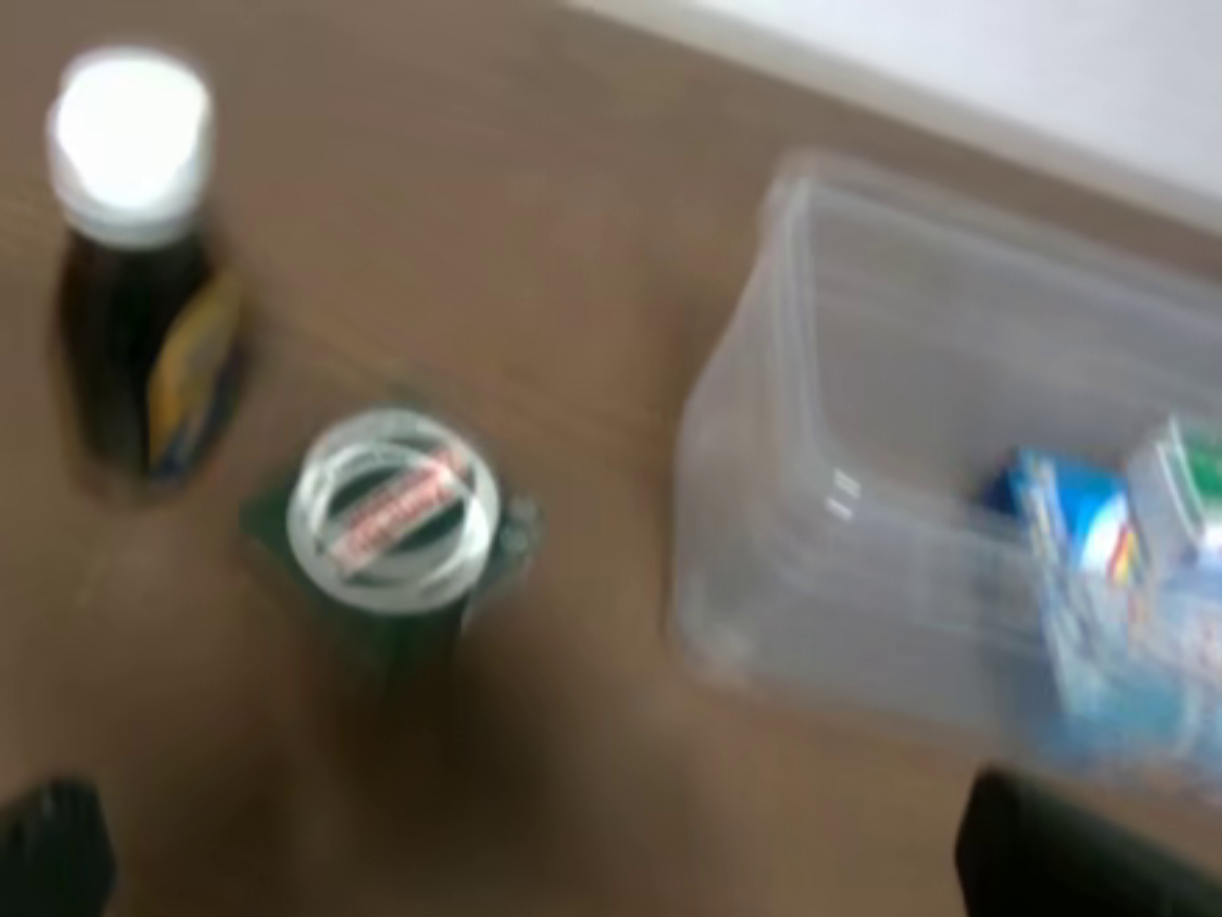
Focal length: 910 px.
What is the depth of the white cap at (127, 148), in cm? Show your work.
True span ≈ 3.2 cm
Edges: (51, 148), (209, 148)
Span in pixels = 209 - 51 = 158 px
Distance from the camera = focal length · true span / span in pixels = 910 · 3.2 / 158 = 18.4 cm
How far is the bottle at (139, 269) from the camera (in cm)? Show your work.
True span ≈ 3.5 cm
Edges: (66, 273), (221, 265)
Span in pixels = √((221 - 66)² + (273 - 265)²) = 155 px
Distance from the camera = focal length · true span / span in pixels = 910 · 3.5 / 155 = 20.5 cm
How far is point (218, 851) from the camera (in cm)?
21.5
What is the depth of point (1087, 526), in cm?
31.2
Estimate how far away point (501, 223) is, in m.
0.375
